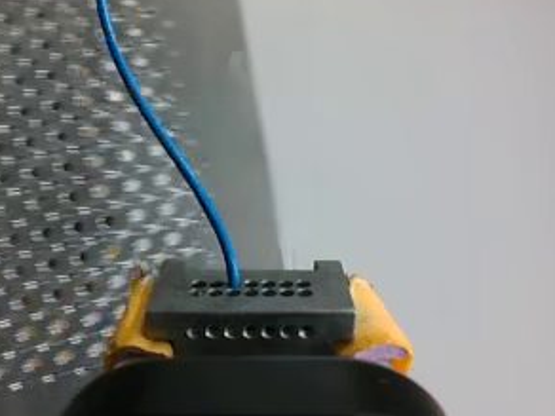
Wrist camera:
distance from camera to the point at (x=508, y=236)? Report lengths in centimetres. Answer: 42.7
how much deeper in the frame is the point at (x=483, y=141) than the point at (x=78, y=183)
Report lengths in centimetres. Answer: 6.4
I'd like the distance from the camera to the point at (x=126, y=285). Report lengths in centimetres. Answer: 36.3
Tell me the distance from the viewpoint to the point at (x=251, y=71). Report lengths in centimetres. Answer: 38.7
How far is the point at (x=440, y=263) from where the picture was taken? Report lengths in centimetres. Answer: 41.6
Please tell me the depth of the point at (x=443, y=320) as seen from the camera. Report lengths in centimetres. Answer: 41.8
